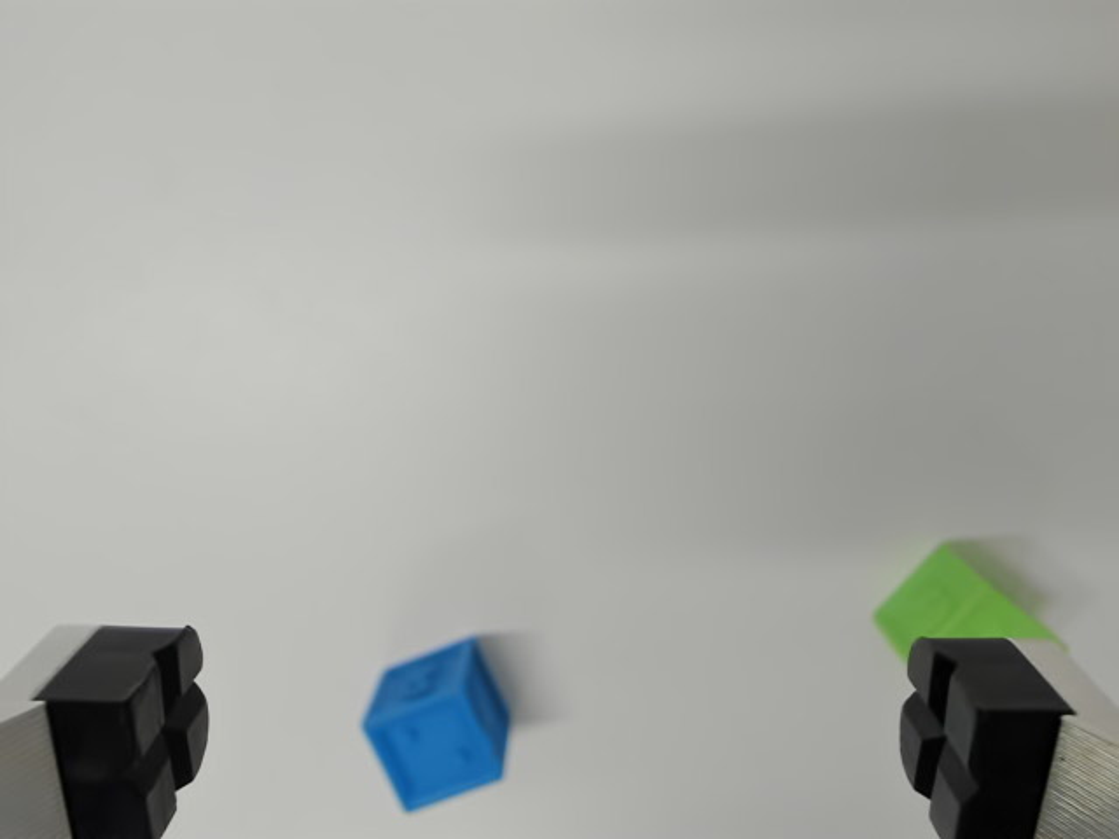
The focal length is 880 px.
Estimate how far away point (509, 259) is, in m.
0.426
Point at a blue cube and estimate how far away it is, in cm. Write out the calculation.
Position in the image: (437, 722)
Edge pixels: (413, 660), (464, 792)
Span in the image = √((464 − 413)² + (792 − 660)²) = 142 px
Real span ≈ 7.1 cm
Distance = focal length × real span ÷ span in the image = 880 × 7.1 ÷ 142 = 44.0 cm
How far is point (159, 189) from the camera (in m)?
0.421
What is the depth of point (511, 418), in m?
0.444
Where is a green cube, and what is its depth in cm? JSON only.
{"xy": [952, 603], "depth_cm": 41.0}
